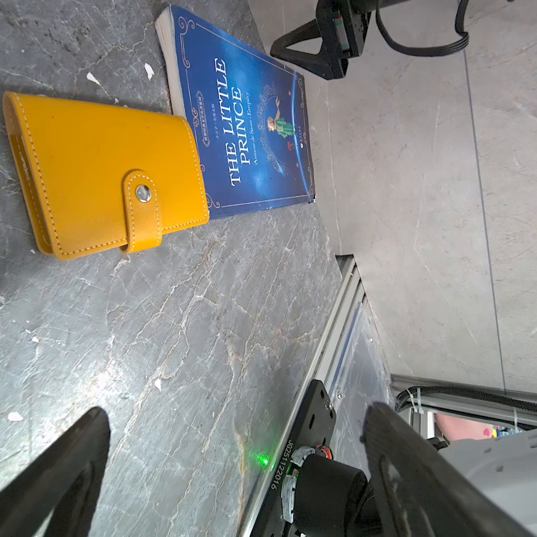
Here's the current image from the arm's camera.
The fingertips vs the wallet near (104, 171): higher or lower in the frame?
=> lower
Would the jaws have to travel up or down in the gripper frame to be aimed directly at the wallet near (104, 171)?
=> up
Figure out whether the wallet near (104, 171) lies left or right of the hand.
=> left
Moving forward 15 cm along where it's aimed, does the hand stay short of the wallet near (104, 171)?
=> nope
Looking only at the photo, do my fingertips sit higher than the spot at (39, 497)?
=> yep
